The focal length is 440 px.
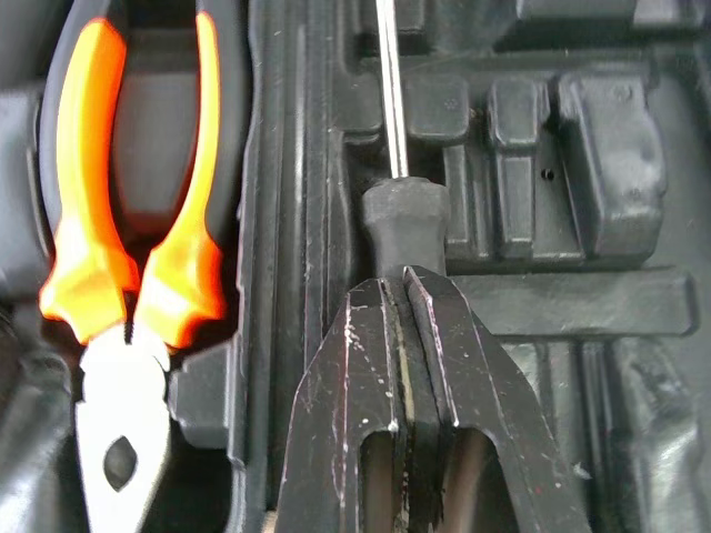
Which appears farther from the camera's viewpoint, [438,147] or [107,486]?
[438,147]

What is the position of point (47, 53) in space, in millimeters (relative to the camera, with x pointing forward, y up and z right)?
(121, 60, -87)

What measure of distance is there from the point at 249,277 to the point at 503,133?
0.073 metres

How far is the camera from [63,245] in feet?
0.350

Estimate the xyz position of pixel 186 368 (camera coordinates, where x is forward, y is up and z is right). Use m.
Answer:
(0.101, -0.023, -0.039)

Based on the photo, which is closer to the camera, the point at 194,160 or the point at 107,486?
the point at 107,486

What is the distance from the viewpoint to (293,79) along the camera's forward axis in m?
0.113

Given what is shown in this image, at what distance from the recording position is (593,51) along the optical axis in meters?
0.134

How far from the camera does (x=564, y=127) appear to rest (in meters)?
0.117

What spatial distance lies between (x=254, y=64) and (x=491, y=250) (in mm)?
79

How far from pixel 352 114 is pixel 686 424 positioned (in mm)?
109

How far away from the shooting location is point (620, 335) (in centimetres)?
11.2

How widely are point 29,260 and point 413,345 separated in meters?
0.101

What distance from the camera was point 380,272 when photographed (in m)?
0.098

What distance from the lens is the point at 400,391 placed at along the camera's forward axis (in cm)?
6.1

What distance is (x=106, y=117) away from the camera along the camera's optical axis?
0.119 m

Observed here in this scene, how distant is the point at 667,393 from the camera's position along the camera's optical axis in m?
0.103

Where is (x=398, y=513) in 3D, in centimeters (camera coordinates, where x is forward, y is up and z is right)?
(6.1, -3.5, 0.6)

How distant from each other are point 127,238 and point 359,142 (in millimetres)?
67
